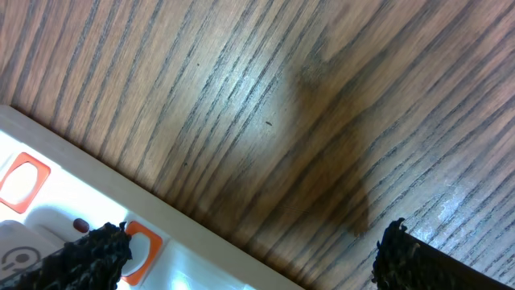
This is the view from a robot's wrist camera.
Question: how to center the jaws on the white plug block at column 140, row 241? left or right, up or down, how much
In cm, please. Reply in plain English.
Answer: Go 5 centimetres left and 1 centimetre down.

